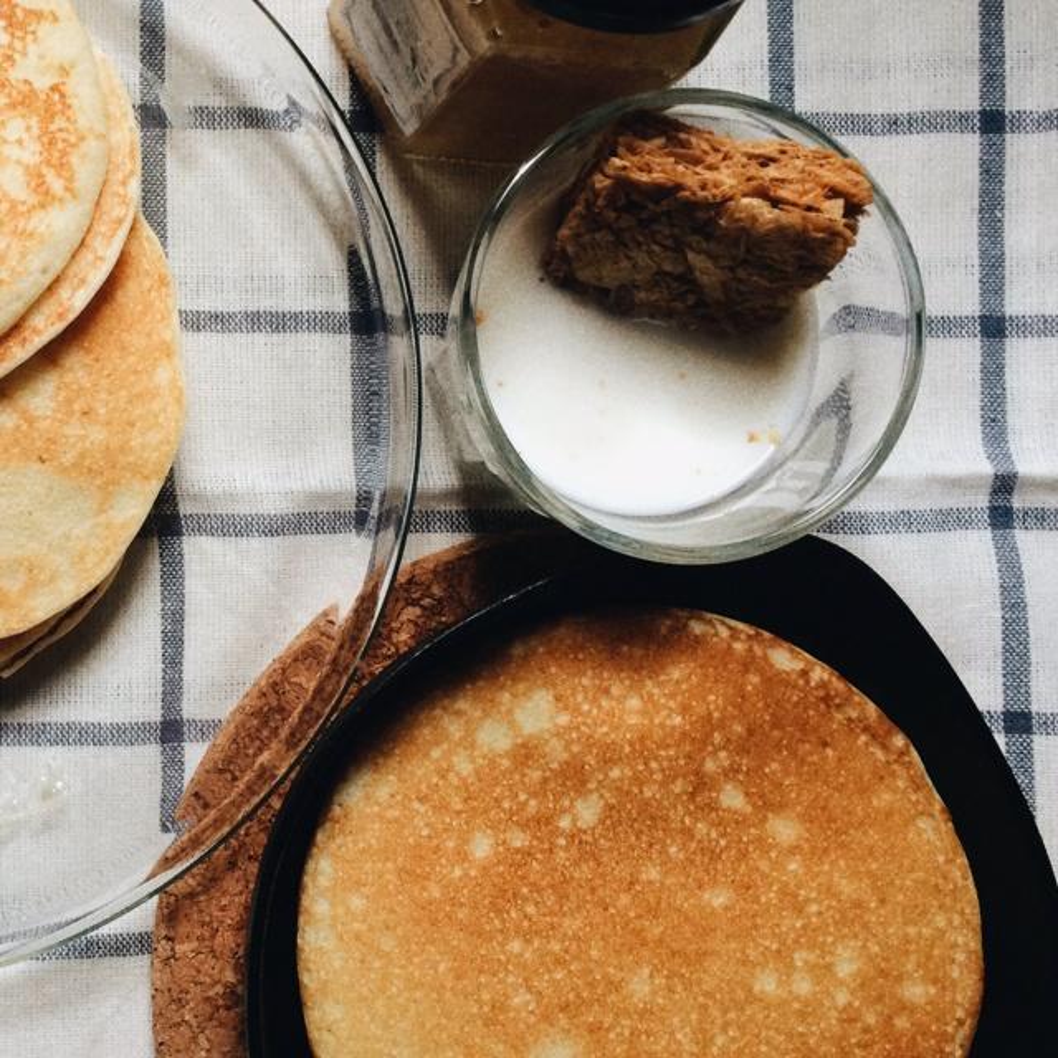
Prompt: At what distance from the camera does the cork trivet appear?
[1] 717 mm
[2] 413 mm
Response: [2]

Prompt: Please tell me the depth of the glass bowl @ <834, 390> as seen from the camera.
[1] 1208 mm
[2] 699 mm
[3] 404 mm
Response: [3]

Prompt: Distance of the crepe in pan @ <640, 863> from the lens?
[1] 890 mm
[2] 405 mm
[3] 1954 mm
Response: [2]

